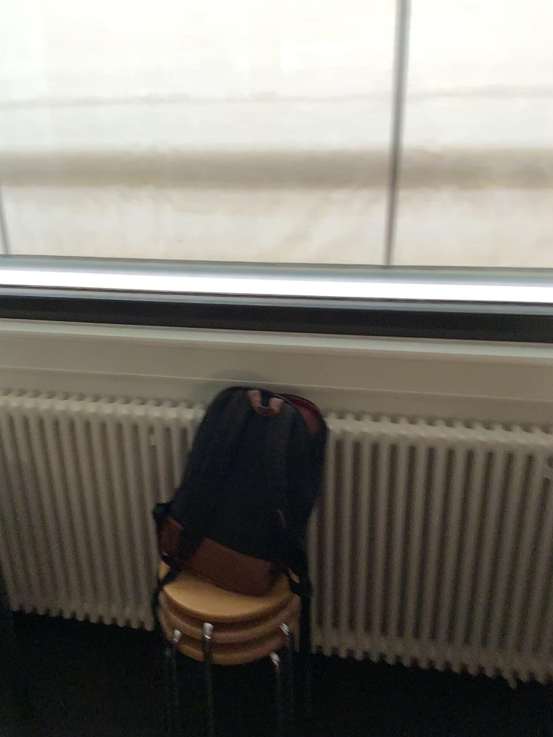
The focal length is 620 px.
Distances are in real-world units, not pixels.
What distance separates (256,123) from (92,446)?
3.25 feet

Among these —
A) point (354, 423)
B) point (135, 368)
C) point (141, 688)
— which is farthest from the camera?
point (141, 688)

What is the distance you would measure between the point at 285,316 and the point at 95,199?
0.70 meters

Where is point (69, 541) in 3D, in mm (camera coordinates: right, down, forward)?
(-621, 545, 1856)

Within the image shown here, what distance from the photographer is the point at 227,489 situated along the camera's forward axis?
1403 mm

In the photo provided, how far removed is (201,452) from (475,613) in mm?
933

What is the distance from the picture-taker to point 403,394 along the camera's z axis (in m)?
1.56

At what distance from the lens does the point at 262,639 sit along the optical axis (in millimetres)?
1443

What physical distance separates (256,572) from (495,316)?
2.85 ft

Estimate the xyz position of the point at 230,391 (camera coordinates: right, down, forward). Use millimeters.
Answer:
(-106, 74, 1460)

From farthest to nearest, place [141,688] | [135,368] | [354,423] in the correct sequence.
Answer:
1. [141,688]
2. [135,368]
3. [354,423]

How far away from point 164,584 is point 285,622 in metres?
0.32

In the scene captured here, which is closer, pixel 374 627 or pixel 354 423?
pixel 354 423

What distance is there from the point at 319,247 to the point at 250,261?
0.68ft

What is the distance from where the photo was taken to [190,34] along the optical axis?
1.61m

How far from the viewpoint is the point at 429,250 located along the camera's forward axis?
1.70m

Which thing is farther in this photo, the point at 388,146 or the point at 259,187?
the point at 259,187

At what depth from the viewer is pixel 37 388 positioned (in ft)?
5.93

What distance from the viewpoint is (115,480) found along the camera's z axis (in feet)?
5.70

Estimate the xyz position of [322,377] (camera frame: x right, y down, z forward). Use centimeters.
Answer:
(12, 4, 156)

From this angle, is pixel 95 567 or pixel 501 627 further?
pixel 95 567

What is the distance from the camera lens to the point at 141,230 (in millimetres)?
1829

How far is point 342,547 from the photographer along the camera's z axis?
1.75m
